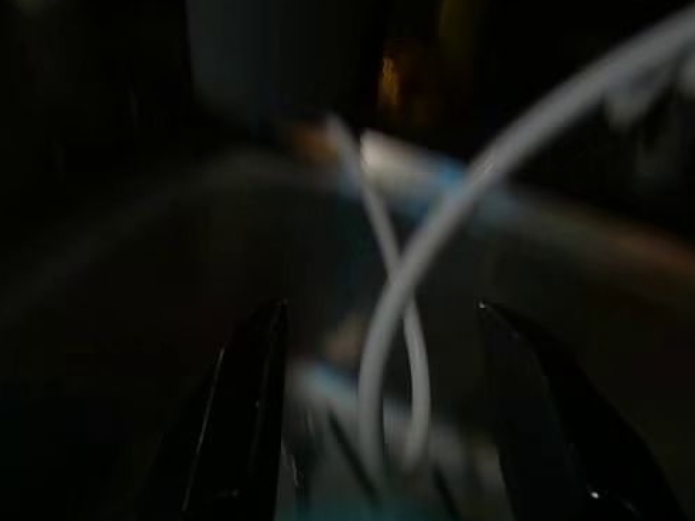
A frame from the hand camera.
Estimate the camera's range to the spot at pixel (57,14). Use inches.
Approx. 17.9in.

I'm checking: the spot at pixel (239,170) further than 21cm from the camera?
Yep.

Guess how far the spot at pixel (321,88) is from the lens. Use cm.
Approx. 33.9cm.

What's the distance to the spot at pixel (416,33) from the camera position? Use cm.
Approx. 33.2cm.

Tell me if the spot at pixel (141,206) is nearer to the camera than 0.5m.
Yep.

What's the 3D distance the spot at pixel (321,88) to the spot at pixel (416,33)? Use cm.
Approx. 6.5cm.

